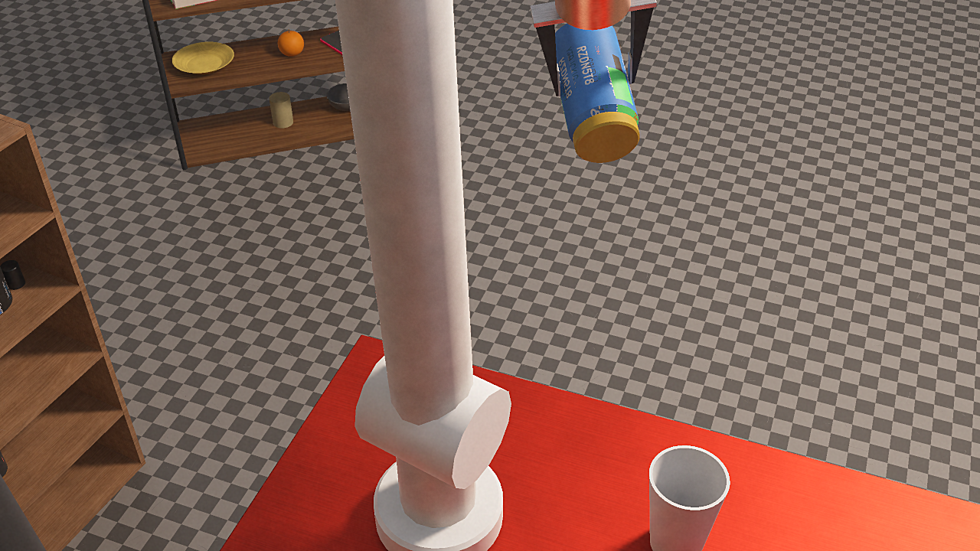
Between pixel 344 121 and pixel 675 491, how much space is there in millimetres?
1976

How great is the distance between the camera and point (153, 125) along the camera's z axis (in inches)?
112.13

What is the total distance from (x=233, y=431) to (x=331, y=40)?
112.7 cm

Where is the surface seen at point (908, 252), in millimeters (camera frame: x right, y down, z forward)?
(962, -52, 2459)

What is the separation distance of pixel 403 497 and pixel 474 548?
85 millimetres

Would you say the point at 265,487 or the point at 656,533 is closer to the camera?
the point at 656,533

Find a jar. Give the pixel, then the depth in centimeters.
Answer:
(596, 94), 98.3 centimeters

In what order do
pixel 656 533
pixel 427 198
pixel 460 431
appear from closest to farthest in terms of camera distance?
pixel 427 198, pixel 460 431, pixel 656 533

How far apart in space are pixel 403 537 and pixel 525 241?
1509mm

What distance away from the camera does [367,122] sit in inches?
28.17

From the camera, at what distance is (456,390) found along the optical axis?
0.914 meters

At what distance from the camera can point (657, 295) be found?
2.352 meters

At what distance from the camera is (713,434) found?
1.167 meters

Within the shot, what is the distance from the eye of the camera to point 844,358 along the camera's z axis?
2211 millimetres

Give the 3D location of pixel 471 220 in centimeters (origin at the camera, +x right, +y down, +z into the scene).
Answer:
(-4.5, -13.0, 254.7)

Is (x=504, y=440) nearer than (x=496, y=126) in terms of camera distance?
Yes

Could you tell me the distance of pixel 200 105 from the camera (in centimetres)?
291.7

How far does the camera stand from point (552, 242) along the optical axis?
8.163ft
